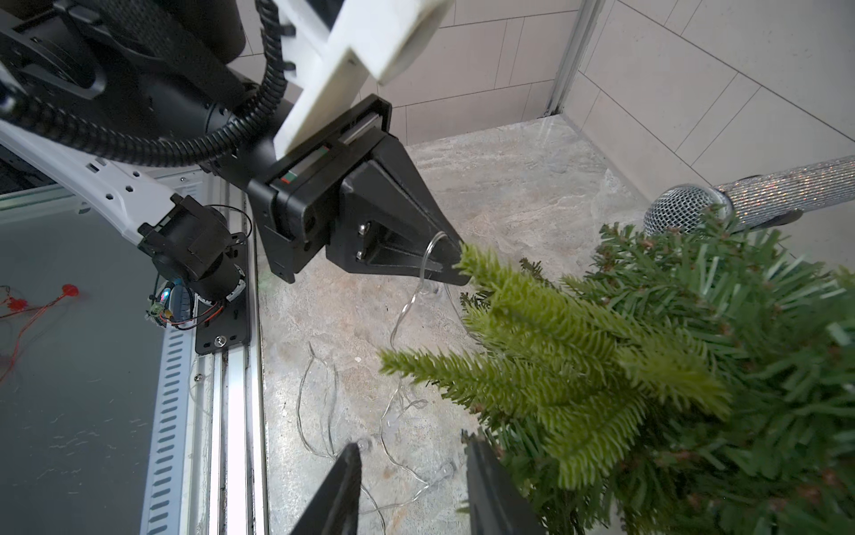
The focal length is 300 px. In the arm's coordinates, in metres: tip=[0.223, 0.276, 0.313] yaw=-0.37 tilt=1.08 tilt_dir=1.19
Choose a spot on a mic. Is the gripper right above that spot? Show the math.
Mic: pixel (767, 199)
Where the gripper would land: (409, 494)
Error right in the picture: about 0.272 m
Error up in the picture: about 0.172 m
Picture right, in the arm's axes = (cos(yaw), sin(yaw)) = (cos(-0.37), sin(-0.37)) = (0.932, -0.362)
Picture up, in the arm's axes = (-sin(yaw), cos(yaw)) = (0.362, 0.932)
Move = error right * picture right + error up * picture up = 0.272 * (0.932, -0.362) + 0.172 * (0.362, 0.932) = (0.316, 0.062) m
Target = tip + move = (0.223, 0.276) + (0.316, 0.062) = (0.539, 0.338) m
Length of the move = sqrt(0.316^2 + 0.062^2) = 0.322 m
Lined up (within 0.02 m)? 0.322 >= 0.02, so no
